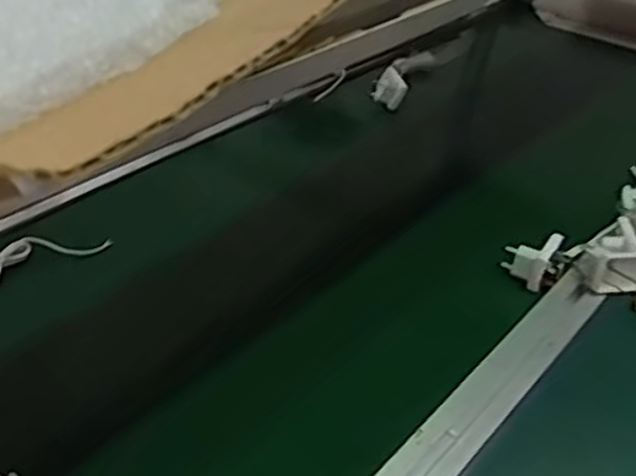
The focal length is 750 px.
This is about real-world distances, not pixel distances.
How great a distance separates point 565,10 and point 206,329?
1172 millimetres

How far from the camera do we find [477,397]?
2.183 feet

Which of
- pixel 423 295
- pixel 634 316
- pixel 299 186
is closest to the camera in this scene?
pixel 423 295

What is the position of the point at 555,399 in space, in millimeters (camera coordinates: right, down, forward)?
(185, 133, 698)

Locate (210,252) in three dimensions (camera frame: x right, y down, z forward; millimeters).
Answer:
(-108, 15, 737)

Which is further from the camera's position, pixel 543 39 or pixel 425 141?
pixel 425 141

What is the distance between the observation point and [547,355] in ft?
2.412

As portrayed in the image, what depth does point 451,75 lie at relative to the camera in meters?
1.430

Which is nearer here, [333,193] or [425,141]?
[425,141]

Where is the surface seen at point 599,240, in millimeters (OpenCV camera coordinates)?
(263, 1, 840)

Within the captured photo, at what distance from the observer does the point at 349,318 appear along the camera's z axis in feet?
2.216

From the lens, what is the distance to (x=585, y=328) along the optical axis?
30.66 inches

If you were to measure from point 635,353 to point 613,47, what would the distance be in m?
0.918

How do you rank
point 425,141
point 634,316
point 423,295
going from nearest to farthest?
point 423,295
point 634,316
point 425,141

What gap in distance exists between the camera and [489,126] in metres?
1.607

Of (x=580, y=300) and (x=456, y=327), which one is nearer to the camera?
(x=456, y=327)

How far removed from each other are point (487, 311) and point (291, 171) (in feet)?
4.248

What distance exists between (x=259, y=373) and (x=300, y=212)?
1.419 m

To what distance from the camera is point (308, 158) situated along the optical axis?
1920 mm

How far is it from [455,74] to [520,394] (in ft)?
2.798

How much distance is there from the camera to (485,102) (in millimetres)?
1524

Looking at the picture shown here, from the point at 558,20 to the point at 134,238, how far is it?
3.939 ft

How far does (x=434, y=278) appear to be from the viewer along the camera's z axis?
25.84 inches
